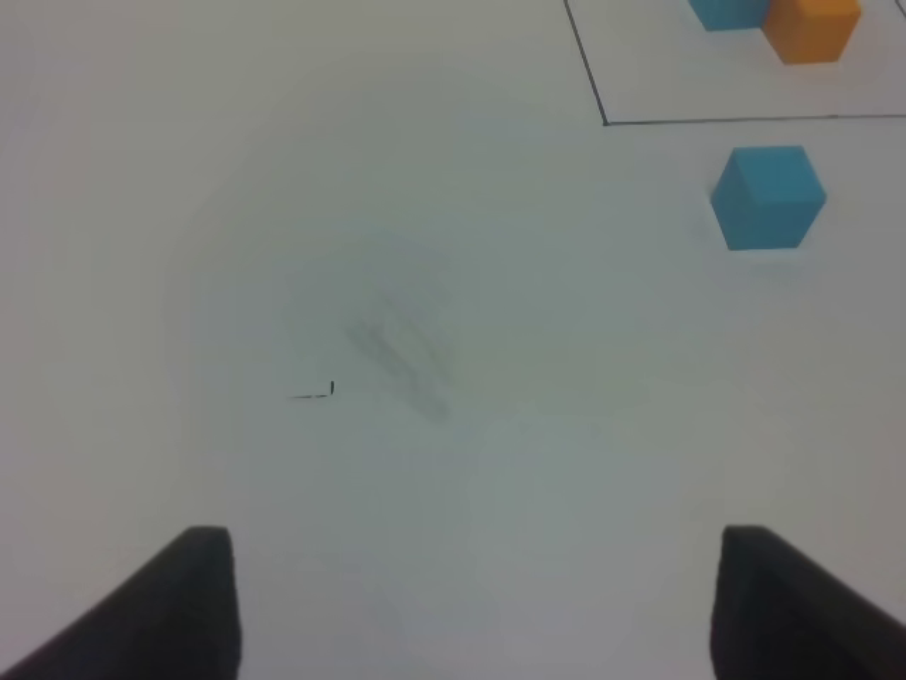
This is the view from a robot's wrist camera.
Does the width of the cyan-blue cube seen at 769,197 exceed 10 cm? Answer yes or no.

no

Say the depth of the orange cube seen at 810,31. I need it in cm.

55.2 cm

I want to know how far the cyan-blue cube seen at 769,197 is from the camera. I need it in cm.

44.9 cm

Estimate how far the cyan-blue cube seen at 769,197 lies from the orange cube seen at 810,31 in the physical scene. I need it in cm.

17.1 cm

